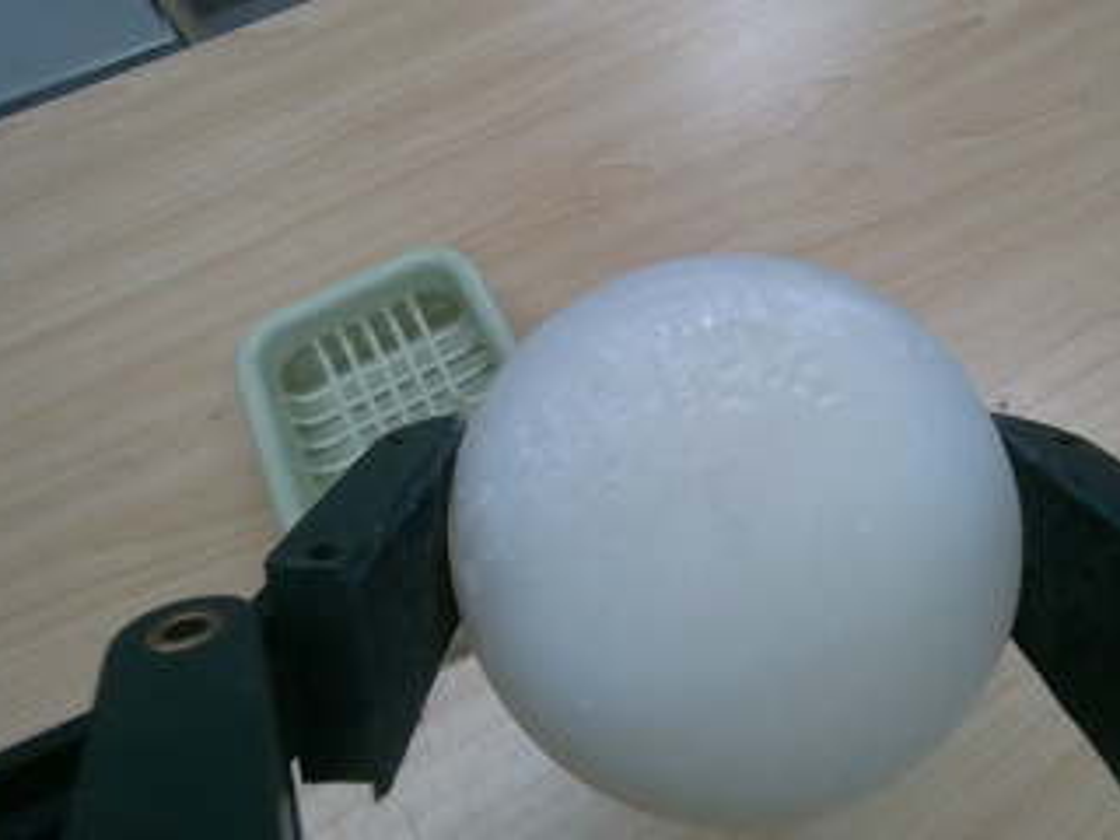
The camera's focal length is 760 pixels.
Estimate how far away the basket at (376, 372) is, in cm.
23.3
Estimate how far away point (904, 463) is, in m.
0.076
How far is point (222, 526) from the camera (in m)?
0.252
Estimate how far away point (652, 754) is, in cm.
7.3
